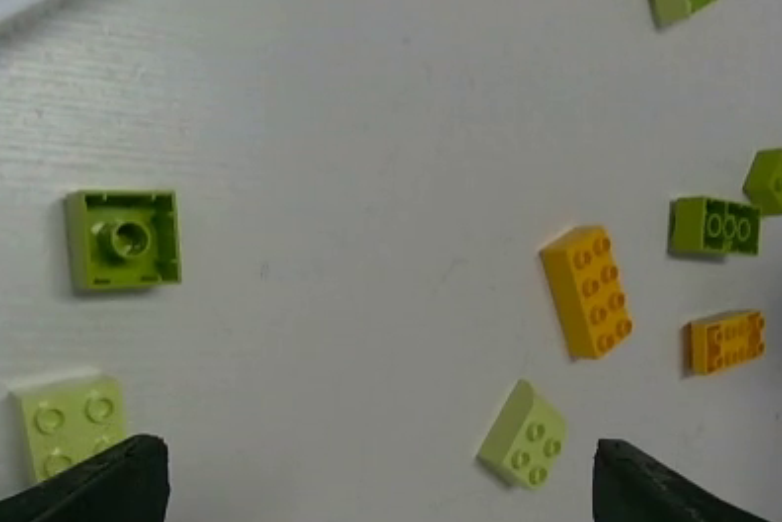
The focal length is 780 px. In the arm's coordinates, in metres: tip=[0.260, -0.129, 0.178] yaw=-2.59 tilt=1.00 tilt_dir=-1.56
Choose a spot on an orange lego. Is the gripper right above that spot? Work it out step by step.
Orange lego: at (579, 261)
Spot straight below the gripper: (121, 390)
Gap right in the picture: about 0.227 m
Gap up in the picture: about 0.050 m
Picture right, in the arm's axes = (cos(yaw), sin(yaw)) = (cos(-2.59), sin(-2.59)) = (-0.852, -0.524)
Picture up, in the arm's axes = (-sin(yaw), cos(yaw)) = (0.524, -0.852)
Move = gap right * picture right + gap up * picture up = 0.227 * (-0.852, -0.524) + 0.050 * (0.524, -0.852) = (-0.167, -0.162) m
Goal = tip + move = (0.260, -0.129) + (-0.167, -0.162) = (0.093, -0.291) m
Distance to move = sqrt((-0.167)^2 + (-0.162)^2) = 0.233 m
Lined up (within 0.02 m)? 0.233 >= 0.02, so no
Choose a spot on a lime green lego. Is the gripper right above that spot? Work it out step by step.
Lime green lego: at (123, 232)
Spot straight below the gripper: (121, 390)
Gap right in the picture: about 0.004 m
Gap up in the picture: about 0.054 m
Picture right, in the arm's axes = (cos(yaw), sin(yaw)) = (cos(-2.59), sin(-2.59)) = (-0.852, -0.524)
Picture up, in the arm's axes = (-sin(yaw), cos(yaw)) = (0.524, -0.852)
Move = gap right * picture right + gap up * picture up = 0.004 * (-0.852, -0.524) + 0.054 * (0.524, -0.852) = (0.025, -0.048) m
Goal = tip + move = (0.260, -0.129) + (0.025, -0.048) = (0.285, -0.177) m
Distance to move = sqrt(0.025^2 + (-0.048)^2) = 0.054 m
Lined up (within 0.02 m)? 0.054 >= 0.02, so no
